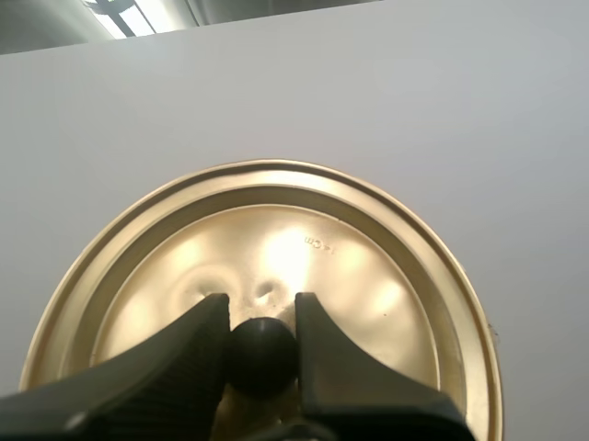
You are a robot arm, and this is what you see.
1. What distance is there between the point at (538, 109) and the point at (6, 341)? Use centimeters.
56.5 centimeters
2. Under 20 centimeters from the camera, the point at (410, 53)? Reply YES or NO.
NO
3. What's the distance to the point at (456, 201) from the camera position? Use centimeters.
33.6 centimeters
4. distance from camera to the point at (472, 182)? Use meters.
0.345 meters
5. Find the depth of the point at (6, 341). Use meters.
0.323 meters
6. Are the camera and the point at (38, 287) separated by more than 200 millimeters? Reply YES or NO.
YES
